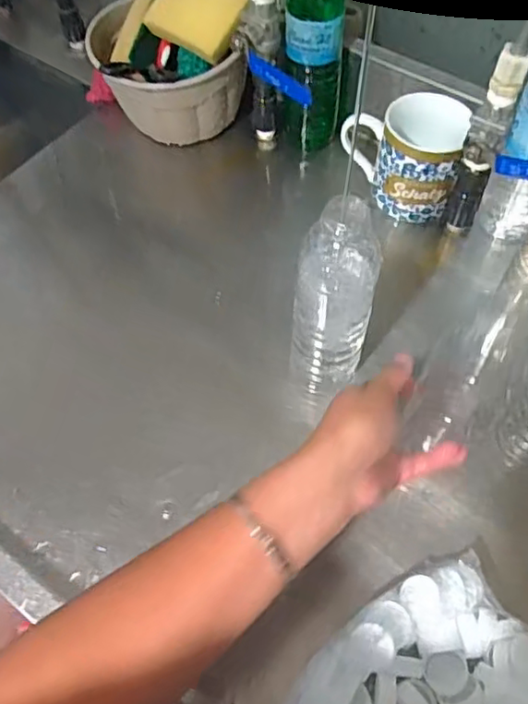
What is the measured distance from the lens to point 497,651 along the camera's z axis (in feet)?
1.400

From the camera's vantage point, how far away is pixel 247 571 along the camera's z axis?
0.336 metres

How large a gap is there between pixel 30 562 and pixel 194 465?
15.2cm

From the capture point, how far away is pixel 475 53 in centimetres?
67.9

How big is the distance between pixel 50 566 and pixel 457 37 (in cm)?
66.9

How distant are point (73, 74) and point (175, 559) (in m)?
0.901

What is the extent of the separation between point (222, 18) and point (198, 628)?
0.608 metres

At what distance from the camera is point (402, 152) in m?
0.600

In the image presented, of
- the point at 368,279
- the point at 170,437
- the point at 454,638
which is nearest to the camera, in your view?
the point at 454,638

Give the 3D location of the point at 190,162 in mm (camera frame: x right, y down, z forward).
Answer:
(-90, -231, 750)

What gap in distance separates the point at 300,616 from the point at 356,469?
19.6 centimetres

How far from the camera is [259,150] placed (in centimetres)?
74.9

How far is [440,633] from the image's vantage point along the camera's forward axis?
44.4cm

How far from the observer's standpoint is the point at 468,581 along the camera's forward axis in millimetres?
454

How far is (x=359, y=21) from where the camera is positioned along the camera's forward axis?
65.8cm

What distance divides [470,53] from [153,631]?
665mm

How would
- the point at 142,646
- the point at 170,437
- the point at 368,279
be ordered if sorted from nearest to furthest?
the point at 142,646 < the point at 170,437 < the point at 368,279

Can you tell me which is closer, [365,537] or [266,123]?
[365,537]

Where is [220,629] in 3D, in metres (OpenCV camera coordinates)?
(-0.023, 0.144, 0.324)

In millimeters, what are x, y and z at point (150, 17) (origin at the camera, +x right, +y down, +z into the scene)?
(-128, -375, 686)

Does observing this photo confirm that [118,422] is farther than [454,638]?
Yes

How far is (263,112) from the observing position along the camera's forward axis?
2.296 feet

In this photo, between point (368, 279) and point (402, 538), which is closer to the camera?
point (402, 538)
